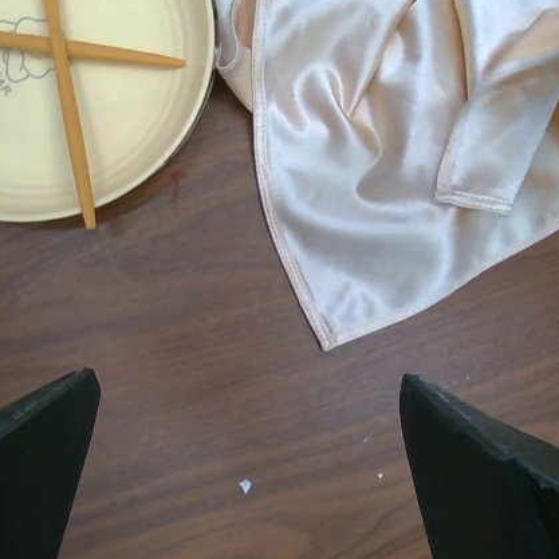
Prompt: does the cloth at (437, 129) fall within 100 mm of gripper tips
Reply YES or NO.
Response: NO

